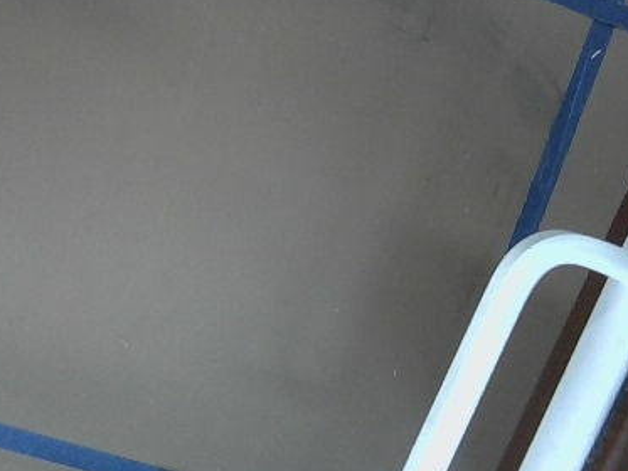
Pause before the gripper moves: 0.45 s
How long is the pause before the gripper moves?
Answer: The pause before the gripper moves is 0.45 s.
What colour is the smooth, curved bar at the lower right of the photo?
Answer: White
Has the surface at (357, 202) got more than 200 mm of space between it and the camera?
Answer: Yep
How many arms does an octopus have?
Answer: Eight arms
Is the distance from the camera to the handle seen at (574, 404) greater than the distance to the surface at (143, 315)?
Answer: Nope
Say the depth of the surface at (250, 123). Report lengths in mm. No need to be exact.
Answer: 309
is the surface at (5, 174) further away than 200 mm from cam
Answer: Yep
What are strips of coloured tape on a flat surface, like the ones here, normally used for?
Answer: They are normally used to mark out lines or areas on the surface.
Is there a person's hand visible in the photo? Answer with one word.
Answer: No
